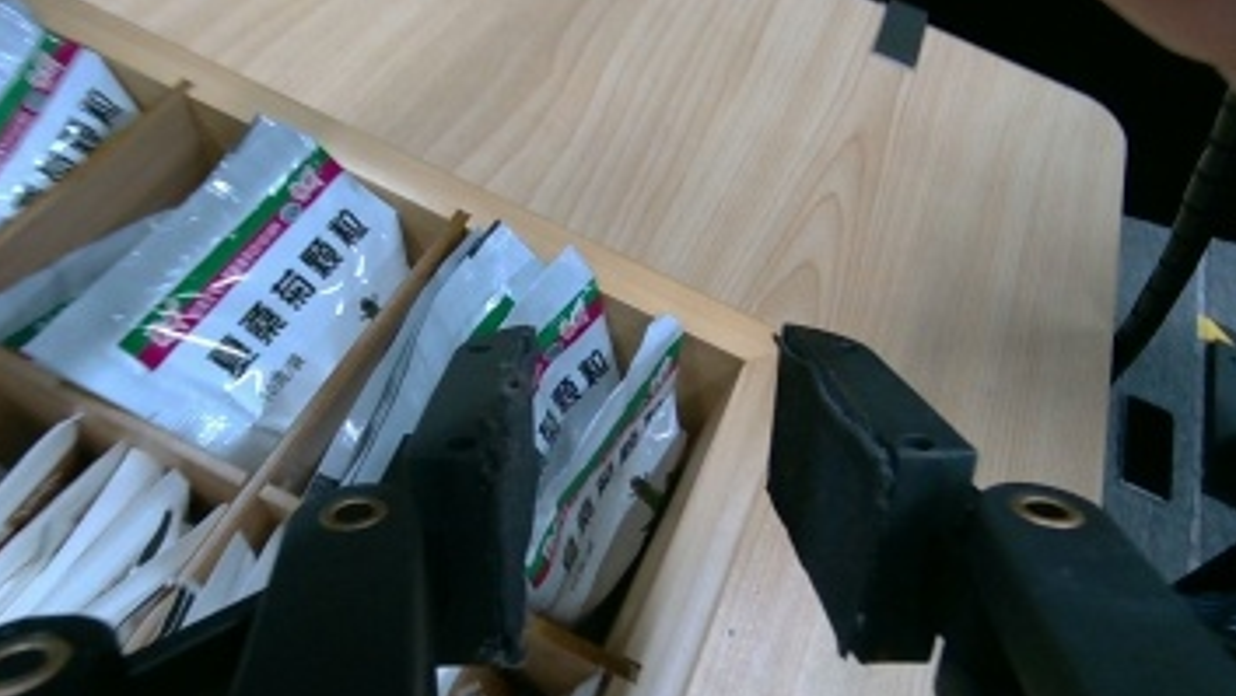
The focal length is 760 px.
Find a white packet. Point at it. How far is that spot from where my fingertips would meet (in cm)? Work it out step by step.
Where the fingertips would meet: pixel (673, 423), depth ≈ 11.2 cm
White packet: pixel (204, 337), depth ≈ 14.3 cm
Ahead = object depth - fingertip depth = 14.3 - 11.2 = 3.1 cm
Right of the fingertips ≈ -8.6 cm
Down from the fingertips ≈ -1.6 cm
Distance = √(ahead² + right² + down²) = √(3.1² + (-8.6)² + (-1.6)²) = 9.3 cm
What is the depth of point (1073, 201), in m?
0.322
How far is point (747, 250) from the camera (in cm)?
27.5
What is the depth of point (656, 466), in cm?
16.8
